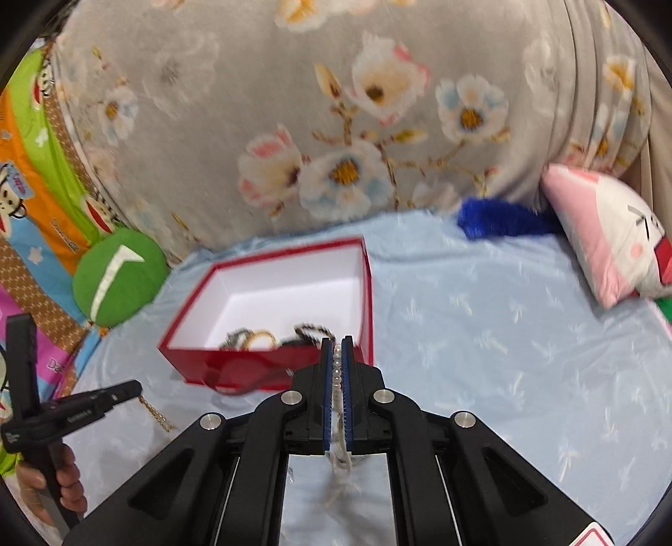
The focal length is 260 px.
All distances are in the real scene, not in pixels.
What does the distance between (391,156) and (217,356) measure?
1.657 feet

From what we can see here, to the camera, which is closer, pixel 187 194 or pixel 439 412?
pixel 439 412

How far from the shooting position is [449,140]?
0.461 metres

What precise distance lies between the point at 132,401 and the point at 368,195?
27.21 inches

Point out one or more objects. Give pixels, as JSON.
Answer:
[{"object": "pearl necklace", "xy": [336, 370]}, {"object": "pink pillow", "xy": [608, 240]}]

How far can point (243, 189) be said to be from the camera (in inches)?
22.65

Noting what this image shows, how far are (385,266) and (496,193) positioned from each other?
0.326 m

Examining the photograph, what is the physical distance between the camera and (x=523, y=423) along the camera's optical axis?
8.44 inches

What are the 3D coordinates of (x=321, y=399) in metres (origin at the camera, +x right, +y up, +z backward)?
(-0.005, -0.038, -0.078)

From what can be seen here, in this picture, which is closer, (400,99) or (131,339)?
(400,99)

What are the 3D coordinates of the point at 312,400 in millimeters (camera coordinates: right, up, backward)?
(-8, -38, -78)

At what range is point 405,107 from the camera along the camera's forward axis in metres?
0.422

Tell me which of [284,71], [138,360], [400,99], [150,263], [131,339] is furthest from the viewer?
[150,263]

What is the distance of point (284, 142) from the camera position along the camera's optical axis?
48.9 centimetres

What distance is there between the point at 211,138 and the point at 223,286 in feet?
1.114

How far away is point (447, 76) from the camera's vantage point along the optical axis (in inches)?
14.06

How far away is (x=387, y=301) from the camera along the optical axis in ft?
1.458

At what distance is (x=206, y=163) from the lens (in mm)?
514
